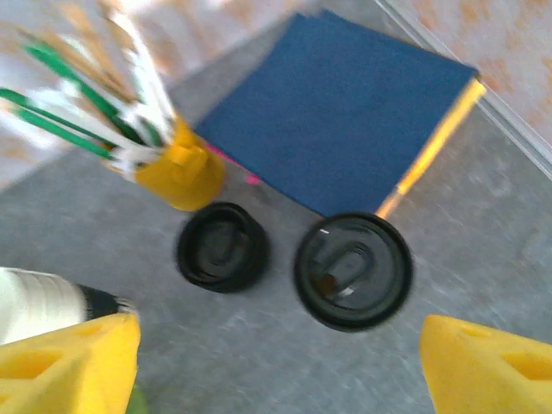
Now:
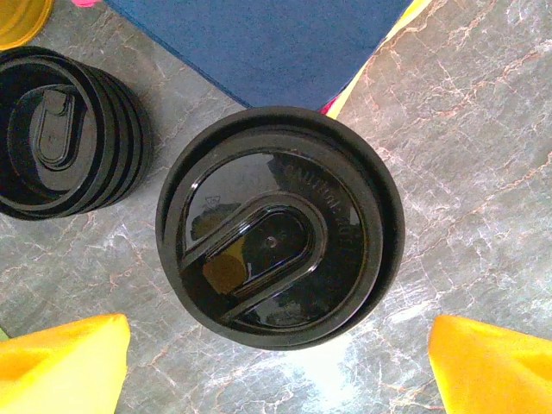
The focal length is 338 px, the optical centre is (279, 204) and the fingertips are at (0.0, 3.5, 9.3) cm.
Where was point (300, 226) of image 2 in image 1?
[363, 259]
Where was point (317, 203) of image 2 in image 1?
[371, 247]
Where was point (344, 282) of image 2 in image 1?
[386, 283]
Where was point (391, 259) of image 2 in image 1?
[409, 284]
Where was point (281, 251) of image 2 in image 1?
[354, 271]
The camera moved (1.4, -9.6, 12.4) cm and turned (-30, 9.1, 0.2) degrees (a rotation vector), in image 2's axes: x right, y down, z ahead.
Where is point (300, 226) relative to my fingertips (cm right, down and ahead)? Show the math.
Same point in image 1: (363, 259)
Lens distortion: small
Without the rotation = (363, 259) rotated by (30, -9.1, -0.2) degrees = (309, 76)
Parallax in y = 76 - 226 = -150 px
Pixels from centre = 76 - 204 = -128 px
Depth = (focal length * move down - pixels from centre * move ahead) / parallax = (338 * (-9.6) - (-128) * 12.4) / (-150) = (-3244.8 - (-1587.2)) / (-150) = -1657.6 / (-150) = 11.1 cm
Right of the camera = (x - centre x) * depth / focal length = (300 - 279) * 11.1 / 338 = 0.7 cm
Down from the camera = (y - centre y) * depth / focal length = (226 - 204) * 11.1 / 338 = 0.7 cm
Offset = (right, down, depth) - fingertips = (0.7, 0.7, 11.1) - (0.0, 3.5, 9.3) = (0.7, -2.8, 1.8) cm
Would the fingertips close on that exact spot? no
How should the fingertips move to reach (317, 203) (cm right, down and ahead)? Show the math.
Same point in image 1: (371, 247)
Lens distortion: small
Without the rotation = (371, 247) rotated by (30, -9.1, -0.2) degrees = (319, 63)
Parallax in y = 63 - 203 = -140 px
Pixels from centre = 63 - 204 = -141 px
Depth = (focal length * move down - pixels from centre * move ahead) / parallax = (338 * (-9.6) - (-141) * 12.4) / (-140) = (-3244.8 - (-1748.4)) / (-140) = -1496.4 / (-140) = 10.7 cm
Right of the camera = (x - centre x) * depth / focal length = (317 - 279) * 10.7 / 338 = 1.2 cm
Down from the camera = (y - centre y) * depth / focal length = (203 - 204) * 10.7 / 338 = 0.0 cm
Offset = (right, down, depth) - fingertips = (1.2, 0.0, 10.7) - (0.0, 3.5, 9.3) = (1.2, -3.5, 1.4) cm
Would the fingertips close on that exact spot? no
